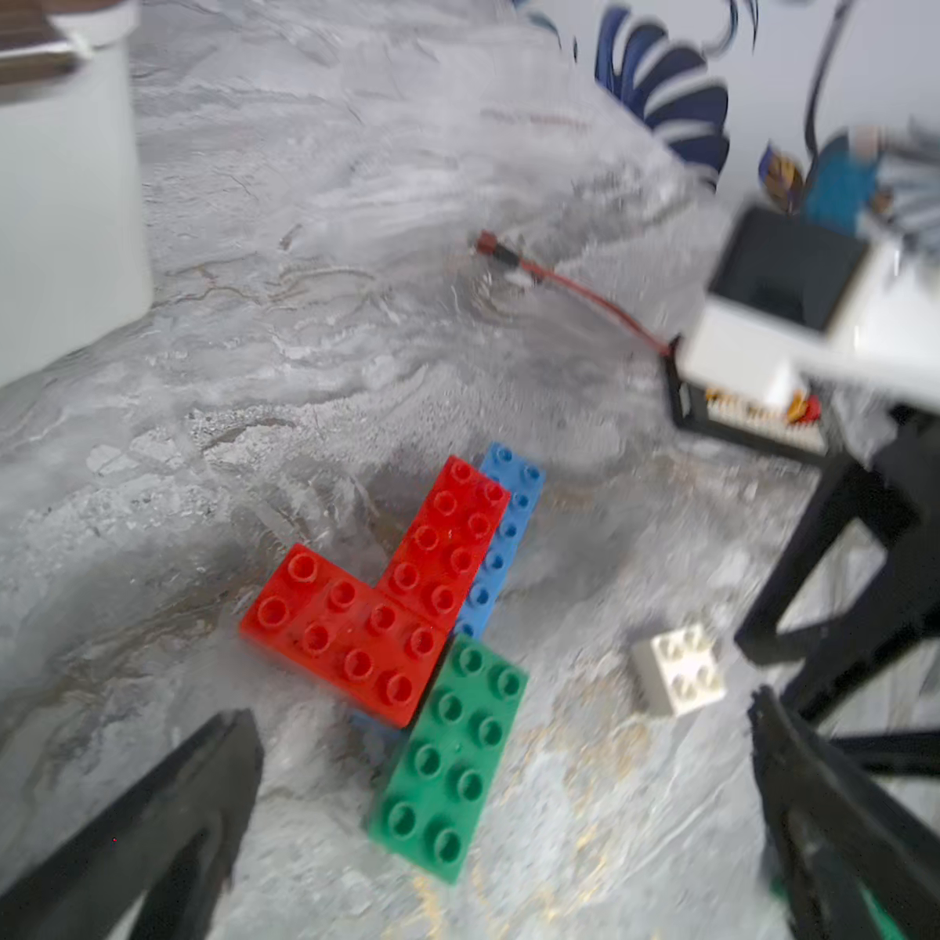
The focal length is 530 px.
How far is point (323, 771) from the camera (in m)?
0.19
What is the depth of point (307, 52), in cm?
37.5
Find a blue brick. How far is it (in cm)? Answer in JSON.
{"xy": [479, 601], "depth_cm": 21.5}
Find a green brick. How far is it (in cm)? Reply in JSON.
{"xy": [426, 814], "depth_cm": 16.2}
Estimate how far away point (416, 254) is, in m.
0.33
